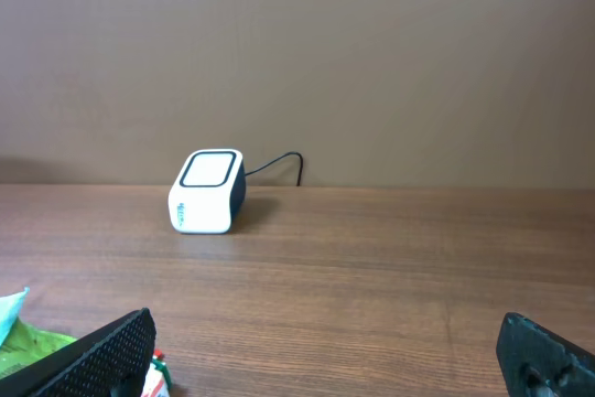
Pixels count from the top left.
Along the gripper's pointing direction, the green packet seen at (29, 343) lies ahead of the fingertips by 15 cm.
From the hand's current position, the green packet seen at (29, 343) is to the left.
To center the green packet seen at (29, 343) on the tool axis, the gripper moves 26 cm to the left and 17 cm down.
